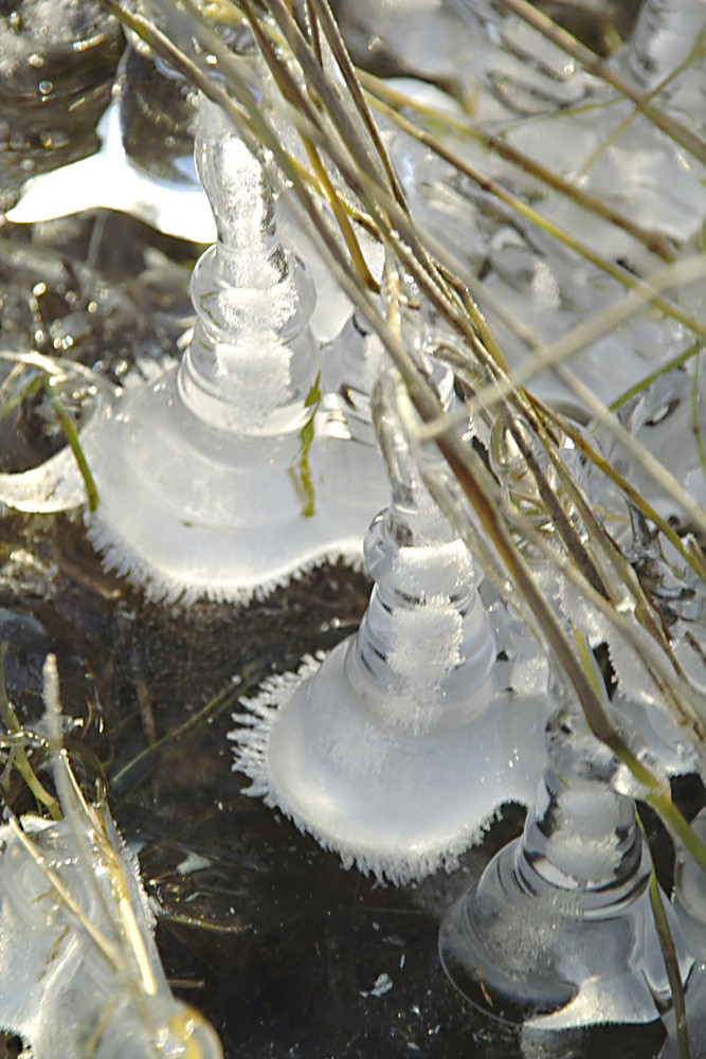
estimated width of the icicle @ column 232, row 419:
3 in
distance from camera to the icicle @ column 232, row 419:
17 in
longest side of the bell-shaped ice sculpture @ column 400, row 705:
5 in
the icicle @ column 232, row 419 max extent:
5 in
